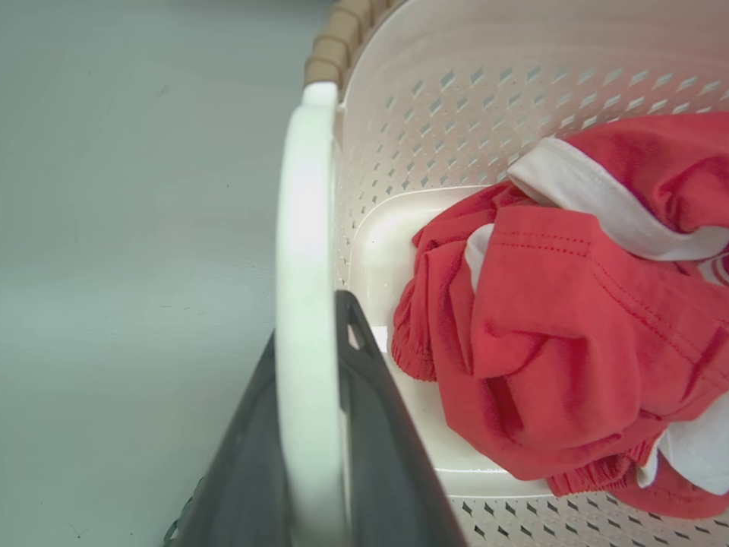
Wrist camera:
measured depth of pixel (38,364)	11.9 inches
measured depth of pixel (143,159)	14.6 inches
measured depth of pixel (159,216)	14.4 inches
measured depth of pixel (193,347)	12.2 inches
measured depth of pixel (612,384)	5.7 inches
